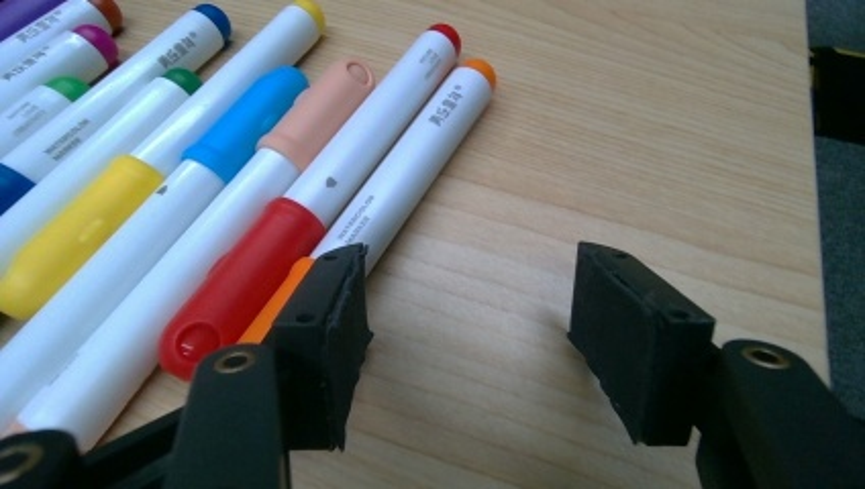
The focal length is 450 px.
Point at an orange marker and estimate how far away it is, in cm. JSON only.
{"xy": [409, 172], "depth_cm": 12.4}
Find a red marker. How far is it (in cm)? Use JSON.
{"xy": [309, 227], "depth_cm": 11.4}
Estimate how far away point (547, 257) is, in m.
0.123
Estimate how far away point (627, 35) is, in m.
0.172
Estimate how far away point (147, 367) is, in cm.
10.2
